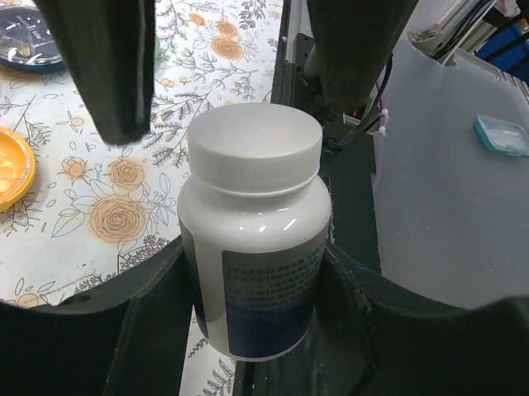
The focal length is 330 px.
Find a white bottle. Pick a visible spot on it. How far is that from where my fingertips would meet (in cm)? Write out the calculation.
Where the fingertips would meet: at (255, 240), depth ≈ 14.9 cm
White bottle: at (254, 200), depth ≈ 8.5 cm
Forward = object depth - fingertip depth = 8.5 - 14.9 = -6.4 cm
Right of the fingertips ≈ 0.0 cm
Down from the fingertips ≈ -1.8 cm
Straight-line distance = √(forward² + right² + down²) = √((-6.4)² + 0.0² + (-1.8)²) = 6.6 cm
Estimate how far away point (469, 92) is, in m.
0.587
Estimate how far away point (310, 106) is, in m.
0.389
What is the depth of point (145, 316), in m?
0.080
